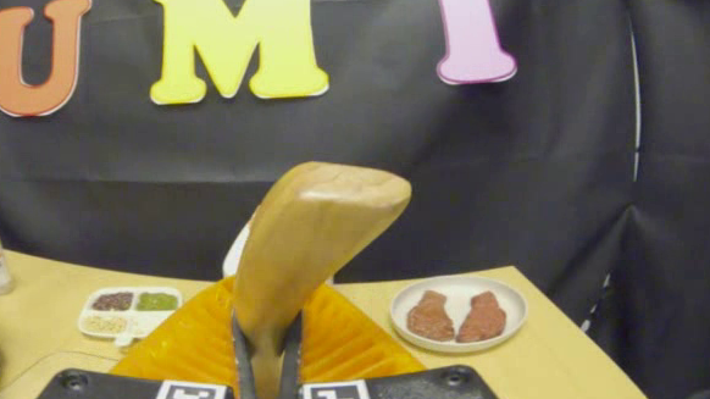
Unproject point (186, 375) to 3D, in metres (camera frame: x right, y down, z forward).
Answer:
(-0.037, 0.051, 0.081)

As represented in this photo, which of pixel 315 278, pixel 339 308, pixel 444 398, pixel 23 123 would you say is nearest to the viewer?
pixel 444 398

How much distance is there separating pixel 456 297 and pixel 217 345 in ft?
1.87

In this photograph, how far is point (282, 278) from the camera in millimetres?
95

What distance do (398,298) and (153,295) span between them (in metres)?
0.40

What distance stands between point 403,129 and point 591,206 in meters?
0.52

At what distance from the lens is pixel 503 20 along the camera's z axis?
0.69 meters

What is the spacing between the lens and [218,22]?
2.177 feet

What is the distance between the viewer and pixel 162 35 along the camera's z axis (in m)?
0.65

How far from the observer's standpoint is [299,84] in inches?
27.55

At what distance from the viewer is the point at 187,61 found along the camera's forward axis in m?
0.67

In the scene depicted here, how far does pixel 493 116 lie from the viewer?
734 millimetres

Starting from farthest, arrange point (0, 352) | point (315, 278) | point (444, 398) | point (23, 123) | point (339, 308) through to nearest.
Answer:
point (23, 123)
point (0, 352)
point (339, 308)
point (315, 278)
point (444, 398)

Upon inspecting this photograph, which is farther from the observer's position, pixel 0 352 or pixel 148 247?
pixel 148 247

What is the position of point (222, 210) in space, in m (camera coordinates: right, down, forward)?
(-0.254, 0.029, 0.732)

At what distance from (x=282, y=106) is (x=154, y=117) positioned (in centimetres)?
26.0

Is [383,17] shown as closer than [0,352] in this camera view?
No

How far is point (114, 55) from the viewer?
632 millimetres

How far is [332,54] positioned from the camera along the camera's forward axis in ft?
2.27

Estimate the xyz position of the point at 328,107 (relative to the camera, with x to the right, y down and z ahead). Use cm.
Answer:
(-4.6, -19.2, 71.2)

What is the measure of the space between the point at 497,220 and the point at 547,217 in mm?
131

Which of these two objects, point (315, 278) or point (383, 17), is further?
point (383, 17)

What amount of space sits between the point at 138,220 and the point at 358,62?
57.1 centimetres
